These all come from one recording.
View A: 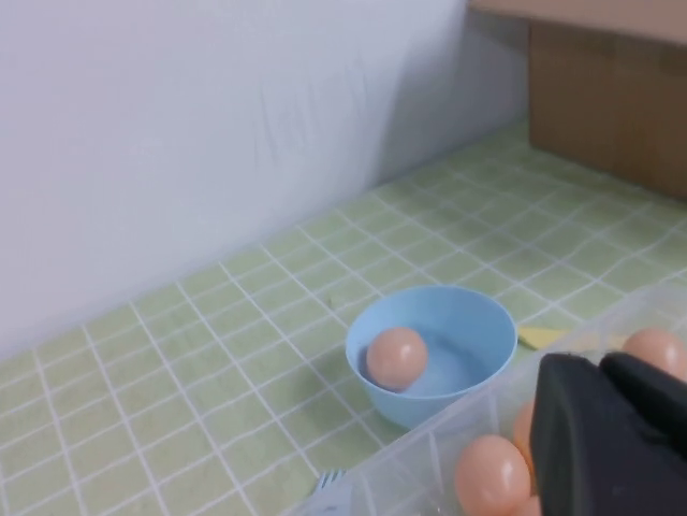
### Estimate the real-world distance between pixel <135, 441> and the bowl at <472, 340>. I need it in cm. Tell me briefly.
Roughly 27.2 centimetres.

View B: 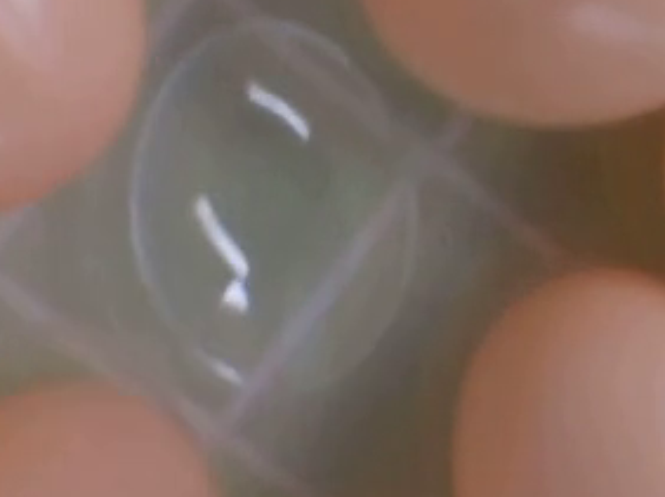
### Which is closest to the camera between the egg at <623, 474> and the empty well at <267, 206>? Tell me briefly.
Should be the egg.

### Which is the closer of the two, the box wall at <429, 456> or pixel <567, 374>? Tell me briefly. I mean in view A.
Pixel <567, 374>, by the look of it.

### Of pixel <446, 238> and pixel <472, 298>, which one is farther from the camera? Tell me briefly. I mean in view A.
Pixel <446, 238> is further away.

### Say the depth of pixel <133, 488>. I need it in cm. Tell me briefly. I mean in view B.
Maybe 17.8 centimetres.

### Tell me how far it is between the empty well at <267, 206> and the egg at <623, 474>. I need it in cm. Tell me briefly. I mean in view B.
Somewhere around 6.2 centimetres.

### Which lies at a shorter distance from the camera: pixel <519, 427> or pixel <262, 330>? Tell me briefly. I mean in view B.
Closer: pixel <519, 427>

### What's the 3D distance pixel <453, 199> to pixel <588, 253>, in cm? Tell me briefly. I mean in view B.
Looks like 2.2 centimetres.

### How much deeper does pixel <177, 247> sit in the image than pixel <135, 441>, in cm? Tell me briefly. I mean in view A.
It's 18.0 centimetres deeper.

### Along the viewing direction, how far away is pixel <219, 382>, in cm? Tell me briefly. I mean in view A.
Roughly 54.7 centimetres.

